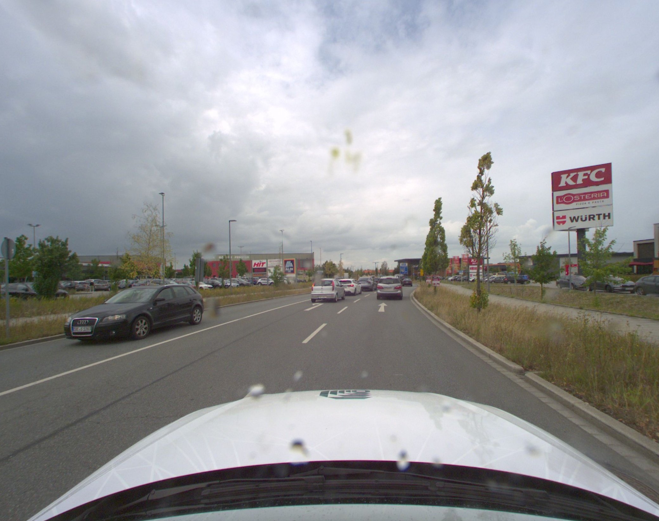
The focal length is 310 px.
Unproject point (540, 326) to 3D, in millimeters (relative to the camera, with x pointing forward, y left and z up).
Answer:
(6733, -4765, -1474)

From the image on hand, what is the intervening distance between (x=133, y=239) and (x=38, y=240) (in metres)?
6.47

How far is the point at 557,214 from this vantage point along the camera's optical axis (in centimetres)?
5367

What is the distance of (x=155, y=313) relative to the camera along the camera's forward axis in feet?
30.1

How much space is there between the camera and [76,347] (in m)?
7.61

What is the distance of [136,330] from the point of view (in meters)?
8.29

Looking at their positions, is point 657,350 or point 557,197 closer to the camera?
point 657,350

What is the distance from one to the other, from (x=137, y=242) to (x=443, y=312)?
21506mm

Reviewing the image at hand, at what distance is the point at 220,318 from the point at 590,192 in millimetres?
63847

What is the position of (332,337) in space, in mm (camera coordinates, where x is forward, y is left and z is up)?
(7717, -74, -1937)

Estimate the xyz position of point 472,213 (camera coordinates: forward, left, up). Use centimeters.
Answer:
(1064, -500, 160)

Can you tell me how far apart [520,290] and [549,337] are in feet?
108

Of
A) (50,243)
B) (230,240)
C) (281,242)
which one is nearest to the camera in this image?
(50,243)

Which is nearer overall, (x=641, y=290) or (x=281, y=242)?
(x=641, y=290)

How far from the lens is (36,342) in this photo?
8369mm

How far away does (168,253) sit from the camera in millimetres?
23707

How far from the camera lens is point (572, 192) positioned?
5266 cm

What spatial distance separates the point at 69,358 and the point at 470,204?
1147 cm

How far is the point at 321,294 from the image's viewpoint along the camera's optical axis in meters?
18.6

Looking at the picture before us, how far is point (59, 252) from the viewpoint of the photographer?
2207 cm

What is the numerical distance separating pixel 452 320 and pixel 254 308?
428 inches

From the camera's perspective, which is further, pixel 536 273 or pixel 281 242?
pixel 281 242

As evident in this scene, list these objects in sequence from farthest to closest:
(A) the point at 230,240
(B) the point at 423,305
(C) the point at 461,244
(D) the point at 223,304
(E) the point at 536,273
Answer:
(A) the point at 230,240, (E) the point at 536,273, (D) the point at 223,304, (B) the point at 423,305, (C) the point at 461,244
